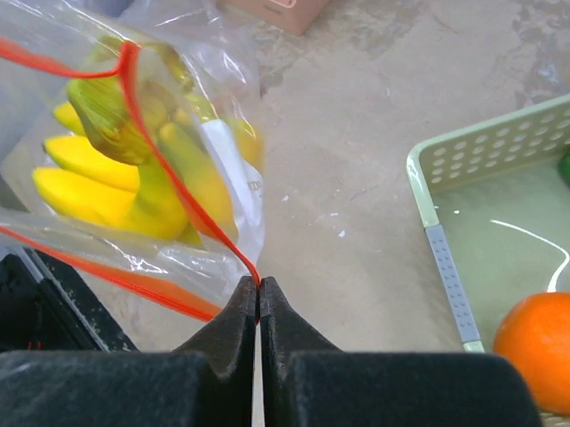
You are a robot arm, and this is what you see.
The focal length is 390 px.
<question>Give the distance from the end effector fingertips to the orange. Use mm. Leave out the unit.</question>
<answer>205</answer>
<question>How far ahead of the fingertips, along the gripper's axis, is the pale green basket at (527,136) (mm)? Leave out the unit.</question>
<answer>163</answer>
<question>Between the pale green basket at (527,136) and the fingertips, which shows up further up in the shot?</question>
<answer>the pale green basket at (527,136)</answer>
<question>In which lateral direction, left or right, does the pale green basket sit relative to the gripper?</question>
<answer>right</answer>
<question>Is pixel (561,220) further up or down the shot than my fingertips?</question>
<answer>up</answer>
